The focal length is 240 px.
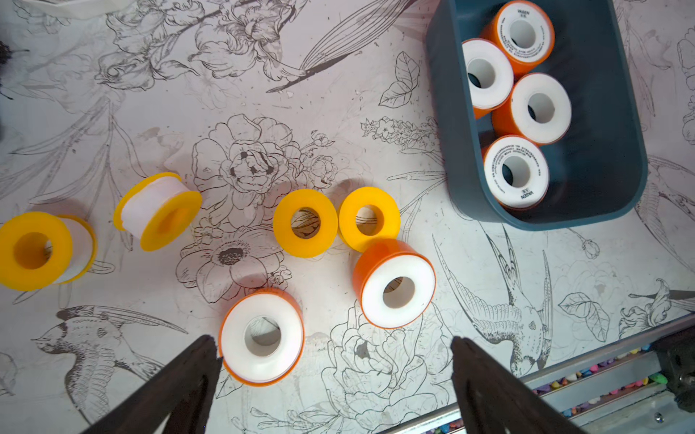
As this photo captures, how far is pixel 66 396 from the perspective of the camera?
20.7 centimetres

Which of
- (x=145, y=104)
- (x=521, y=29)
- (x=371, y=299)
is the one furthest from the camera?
(x=521, y=29)

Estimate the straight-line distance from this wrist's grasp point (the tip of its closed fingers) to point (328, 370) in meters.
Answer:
0.166

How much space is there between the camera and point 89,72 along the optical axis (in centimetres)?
23.2

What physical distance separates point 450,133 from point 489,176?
55 millimetres

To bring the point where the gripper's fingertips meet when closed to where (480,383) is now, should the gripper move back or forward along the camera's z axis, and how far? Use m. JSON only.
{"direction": "back", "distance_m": 0.017}

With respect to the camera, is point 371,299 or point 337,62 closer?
point 371,299

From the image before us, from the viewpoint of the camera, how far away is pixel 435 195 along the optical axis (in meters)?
0.262

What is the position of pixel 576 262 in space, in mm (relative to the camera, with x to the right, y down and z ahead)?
(273, 53, 276)

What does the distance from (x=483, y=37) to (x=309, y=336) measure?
35.0 centimetres

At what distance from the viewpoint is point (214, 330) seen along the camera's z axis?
22.6 centimetres

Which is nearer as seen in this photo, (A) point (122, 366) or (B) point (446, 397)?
(A) point (122, 366)

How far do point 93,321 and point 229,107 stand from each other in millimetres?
219

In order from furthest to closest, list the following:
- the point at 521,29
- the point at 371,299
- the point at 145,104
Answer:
the point at 521,29 → the point at 145,104 → the point at 371,299

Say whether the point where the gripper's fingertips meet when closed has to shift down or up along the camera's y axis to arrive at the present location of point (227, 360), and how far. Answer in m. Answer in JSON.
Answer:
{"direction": "down", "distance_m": 0.065}

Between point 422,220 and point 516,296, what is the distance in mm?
129

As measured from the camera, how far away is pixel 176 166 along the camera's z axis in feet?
0.768

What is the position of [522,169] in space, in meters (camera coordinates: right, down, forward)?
(0.191, -0.042, 0.248)

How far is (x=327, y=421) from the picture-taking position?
0.229 meters

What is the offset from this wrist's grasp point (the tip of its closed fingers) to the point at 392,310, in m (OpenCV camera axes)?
(0.050, 0.030, 0.120)

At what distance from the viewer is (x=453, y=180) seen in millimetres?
248

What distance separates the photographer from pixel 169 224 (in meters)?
0.202

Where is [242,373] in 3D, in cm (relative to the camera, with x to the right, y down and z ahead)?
(-7.8, 12.5, 20.3)

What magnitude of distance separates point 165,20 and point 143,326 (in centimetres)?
27.9

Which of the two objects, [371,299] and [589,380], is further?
[589,380]

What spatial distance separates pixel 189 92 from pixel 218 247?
5.78 inches

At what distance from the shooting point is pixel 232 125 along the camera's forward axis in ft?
0.798
